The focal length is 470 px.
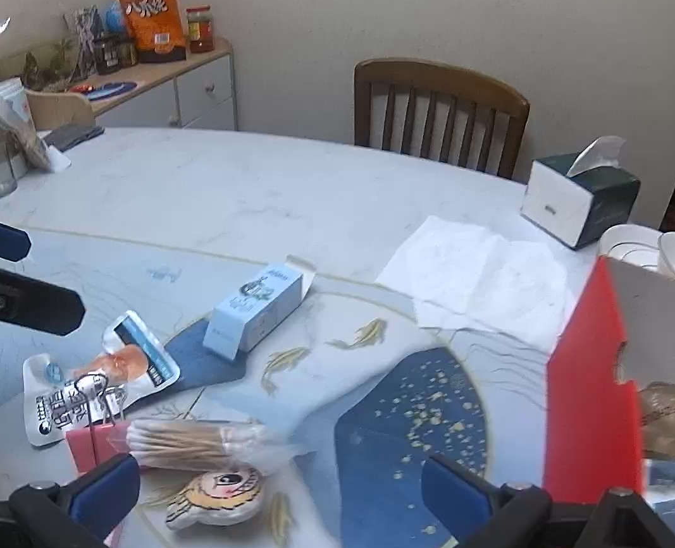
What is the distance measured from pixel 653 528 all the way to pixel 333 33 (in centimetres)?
126.3

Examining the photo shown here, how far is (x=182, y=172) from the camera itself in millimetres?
575

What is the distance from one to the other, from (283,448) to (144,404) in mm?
107

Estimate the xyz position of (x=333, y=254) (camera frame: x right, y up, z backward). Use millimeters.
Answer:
(-4, 18, -438)

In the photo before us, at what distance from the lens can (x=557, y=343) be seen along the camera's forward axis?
1.072 feet

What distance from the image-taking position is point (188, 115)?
107.3cm

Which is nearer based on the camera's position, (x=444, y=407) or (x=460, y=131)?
(x=444, y=407)

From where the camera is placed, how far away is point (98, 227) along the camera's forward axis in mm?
470

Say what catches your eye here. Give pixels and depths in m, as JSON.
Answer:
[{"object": "snack pouch", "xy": [104, 380], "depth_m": 0.286}, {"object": "carton", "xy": [259, 313], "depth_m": 0.323}]

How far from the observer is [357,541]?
22.6cm

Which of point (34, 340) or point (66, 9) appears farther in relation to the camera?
point (66, 9)

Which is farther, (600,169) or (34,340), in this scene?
(600,169)

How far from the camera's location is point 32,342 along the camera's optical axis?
1.074 feet

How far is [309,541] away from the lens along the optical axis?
22.4cm

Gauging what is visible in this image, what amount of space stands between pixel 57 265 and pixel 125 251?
0.239ft

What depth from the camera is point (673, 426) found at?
233 millimetres

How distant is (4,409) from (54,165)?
45.6 cm

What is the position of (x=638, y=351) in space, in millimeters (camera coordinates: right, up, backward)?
(230, -48, -301)
